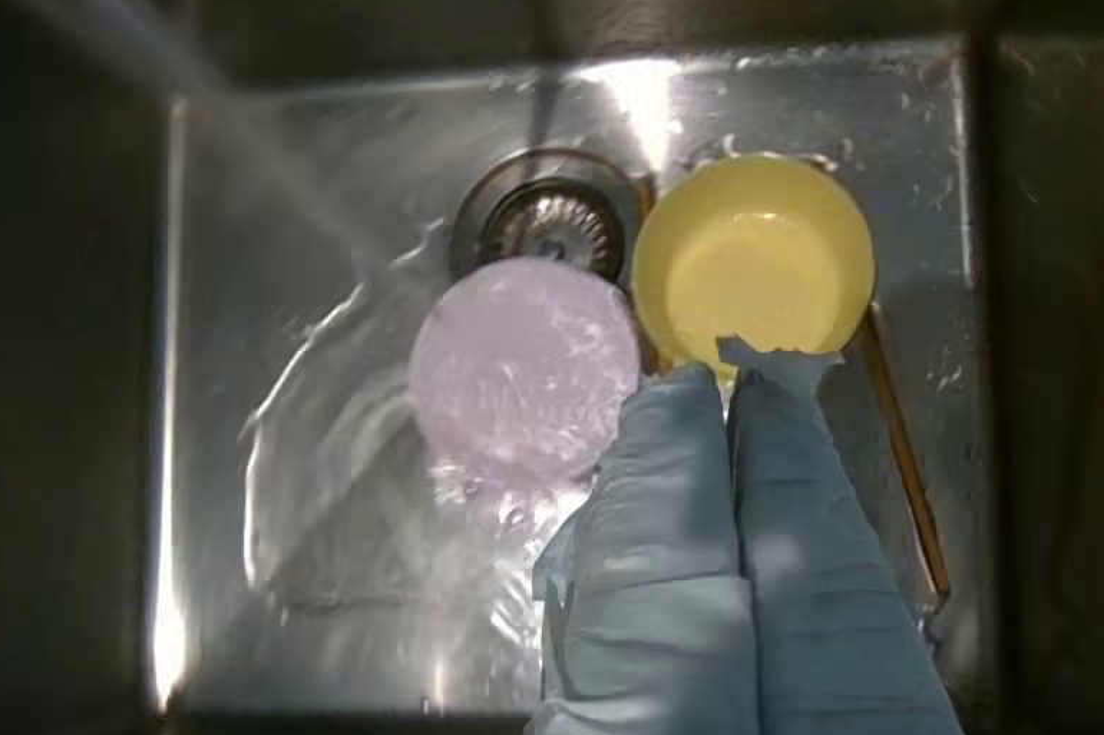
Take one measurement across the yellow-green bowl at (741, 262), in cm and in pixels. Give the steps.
Actual size ≈ 12.3 cm
Opposite edges: (632, 287), (869, 235)
Size in pixels = √((869 - 632)² + (287 - 235)²) = 243 px
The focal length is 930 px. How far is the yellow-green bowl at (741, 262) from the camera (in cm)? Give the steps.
Depth = focal length × actual size / size in pixels = 930 × 12.3 / 243 = 47.1 cm
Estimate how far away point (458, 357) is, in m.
0.488
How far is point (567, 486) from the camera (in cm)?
49.8
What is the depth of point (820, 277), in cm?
49.5
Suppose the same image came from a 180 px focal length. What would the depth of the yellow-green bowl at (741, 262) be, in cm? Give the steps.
Depth = focal length × actual size / size in pixels = 180 × 12.3 / 243 = 9.1 cm
